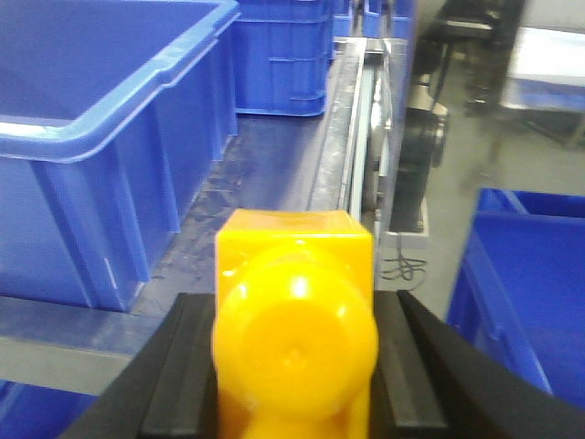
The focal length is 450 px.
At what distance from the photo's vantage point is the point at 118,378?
0.084 meters

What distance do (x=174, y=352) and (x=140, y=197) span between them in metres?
0.288

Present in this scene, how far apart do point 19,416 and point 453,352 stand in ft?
2.578

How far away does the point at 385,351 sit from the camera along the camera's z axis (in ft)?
0.293

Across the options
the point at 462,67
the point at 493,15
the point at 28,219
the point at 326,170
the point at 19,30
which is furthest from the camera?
the point at 19,30

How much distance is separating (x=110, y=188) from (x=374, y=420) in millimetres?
278

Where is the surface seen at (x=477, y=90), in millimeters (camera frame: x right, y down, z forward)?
(96, -60, 234)

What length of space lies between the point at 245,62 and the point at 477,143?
0.443 metres

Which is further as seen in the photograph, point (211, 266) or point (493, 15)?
point (211, 266)

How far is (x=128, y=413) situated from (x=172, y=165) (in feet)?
1.179

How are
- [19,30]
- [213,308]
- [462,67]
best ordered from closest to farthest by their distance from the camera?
[213,308]
[462,67]
[19,30]

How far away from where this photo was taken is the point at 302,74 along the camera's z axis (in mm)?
638

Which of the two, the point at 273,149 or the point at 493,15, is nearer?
the point at 493,15

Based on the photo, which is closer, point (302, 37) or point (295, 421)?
point (295, 421)

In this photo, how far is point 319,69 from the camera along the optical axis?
641 millimetres

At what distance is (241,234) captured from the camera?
0.312ft

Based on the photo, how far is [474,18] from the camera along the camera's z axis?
0.677 ft

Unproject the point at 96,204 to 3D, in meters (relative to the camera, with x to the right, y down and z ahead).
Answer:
(-0.133, -0.001, 0.309)

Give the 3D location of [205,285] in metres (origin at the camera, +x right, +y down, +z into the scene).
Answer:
(-0.077, 0.071, 0.400)

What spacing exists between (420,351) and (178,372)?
0.152 feet

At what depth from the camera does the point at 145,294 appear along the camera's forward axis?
0.385 m

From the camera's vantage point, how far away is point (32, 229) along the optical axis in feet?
1.068

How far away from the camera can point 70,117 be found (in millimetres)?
648
